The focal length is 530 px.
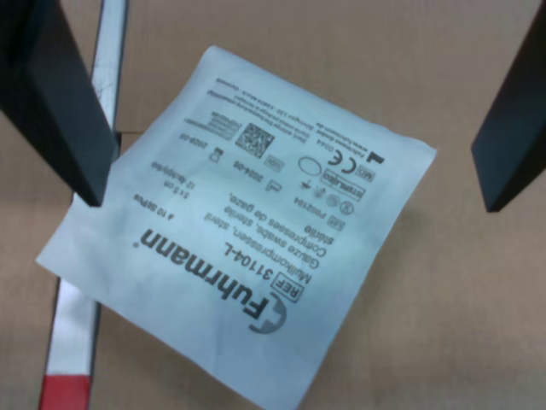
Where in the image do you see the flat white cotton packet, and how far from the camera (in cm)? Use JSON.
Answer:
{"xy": [240, 248], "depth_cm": 13.1}

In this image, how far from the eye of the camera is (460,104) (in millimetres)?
193

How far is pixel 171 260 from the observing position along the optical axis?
0.421ft

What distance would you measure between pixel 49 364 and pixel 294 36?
0.14 meters

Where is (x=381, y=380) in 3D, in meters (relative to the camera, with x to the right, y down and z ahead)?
(0.029, 0.049, 0.146)

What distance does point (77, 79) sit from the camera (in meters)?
0.10

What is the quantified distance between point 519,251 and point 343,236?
0.07 meters

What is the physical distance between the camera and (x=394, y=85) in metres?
0.19

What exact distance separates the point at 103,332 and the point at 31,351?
0.02m

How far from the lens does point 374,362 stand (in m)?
0.15

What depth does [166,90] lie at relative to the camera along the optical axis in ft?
0.59

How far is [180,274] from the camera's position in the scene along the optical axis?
0.416ft

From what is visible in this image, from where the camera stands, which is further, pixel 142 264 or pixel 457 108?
pixel 457 108

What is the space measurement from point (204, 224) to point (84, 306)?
1.70 inches

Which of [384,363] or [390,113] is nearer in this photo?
[384,363]

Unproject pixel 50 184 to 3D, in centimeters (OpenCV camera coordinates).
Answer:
(-6.8, -0.6, 16.0)

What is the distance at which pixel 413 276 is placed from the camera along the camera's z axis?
161 mm

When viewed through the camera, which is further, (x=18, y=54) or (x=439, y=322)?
(x=439, y=322)
